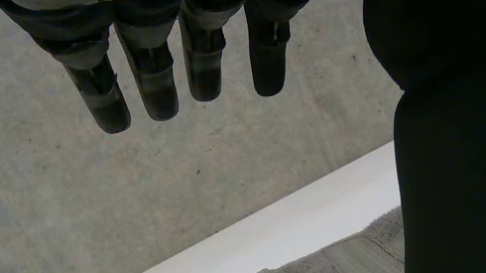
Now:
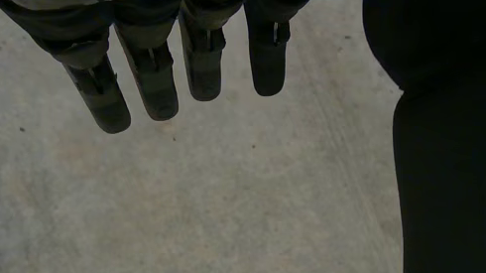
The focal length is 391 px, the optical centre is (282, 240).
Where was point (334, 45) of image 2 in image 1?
out of view
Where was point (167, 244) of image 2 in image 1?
[84, 125]
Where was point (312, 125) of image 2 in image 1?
out of view
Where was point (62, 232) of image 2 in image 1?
out of view
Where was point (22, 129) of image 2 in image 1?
out of view
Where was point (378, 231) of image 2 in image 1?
[313, 107]
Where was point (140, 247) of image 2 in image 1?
[53, 130]
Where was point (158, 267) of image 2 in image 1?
[77, 151]
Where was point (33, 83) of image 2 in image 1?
out of view
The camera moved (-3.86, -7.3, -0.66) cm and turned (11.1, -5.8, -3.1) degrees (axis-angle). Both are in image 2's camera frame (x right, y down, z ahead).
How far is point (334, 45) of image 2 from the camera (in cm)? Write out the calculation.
Match in image 1: out of view, so can't triangulate
Estimated depth: about 63.5 cm
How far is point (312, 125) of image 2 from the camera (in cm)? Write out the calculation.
Match in image 1: out of view, so can't triangulate
Estimated depth: about 63.6 cm
